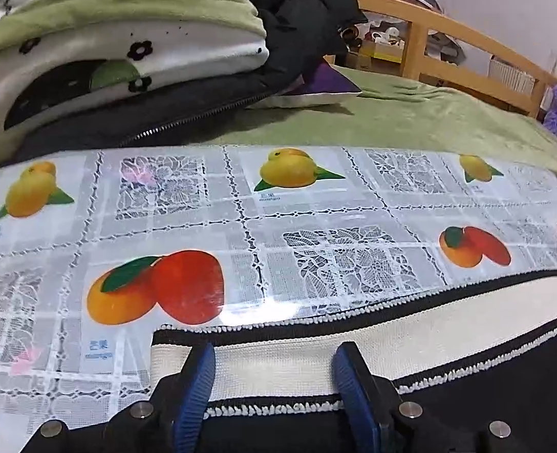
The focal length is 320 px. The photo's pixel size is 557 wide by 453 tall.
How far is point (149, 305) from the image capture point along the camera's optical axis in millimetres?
159

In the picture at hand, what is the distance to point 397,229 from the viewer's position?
23.3 centimetres

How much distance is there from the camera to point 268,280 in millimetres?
181

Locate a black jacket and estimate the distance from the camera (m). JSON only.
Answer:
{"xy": [300, 7], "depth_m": 0.414}

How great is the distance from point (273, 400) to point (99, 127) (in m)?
0.308

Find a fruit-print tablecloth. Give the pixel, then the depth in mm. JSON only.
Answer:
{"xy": [279, 227], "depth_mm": 224}

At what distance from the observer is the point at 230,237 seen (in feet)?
0.694

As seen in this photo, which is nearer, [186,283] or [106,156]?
[186,283]

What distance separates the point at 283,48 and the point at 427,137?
0.827 feet

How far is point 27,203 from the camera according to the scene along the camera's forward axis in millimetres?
214

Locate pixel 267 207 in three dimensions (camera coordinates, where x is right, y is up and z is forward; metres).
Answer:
(-0.008, 0.015, 0.244)

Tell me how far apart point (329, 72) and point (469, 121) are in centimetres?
37.1

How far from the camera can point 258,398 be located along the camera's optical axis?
4.06 inches

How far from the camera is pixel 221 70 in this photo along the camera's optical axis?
0.336 meters

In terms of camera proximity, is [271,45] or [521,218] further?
[271,45]

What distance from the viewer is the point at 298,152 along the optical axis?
0.312m

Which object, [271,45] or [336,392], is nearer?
[336,392]

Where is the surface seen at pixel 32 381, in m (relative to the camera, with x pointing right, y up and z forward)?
(-0.129, -0.075, 0.112)

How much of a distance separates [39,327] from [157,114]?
0.243 metres

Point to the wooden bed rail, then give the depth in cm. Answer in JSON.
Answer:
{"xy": [458, 33], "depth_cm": 70.2}
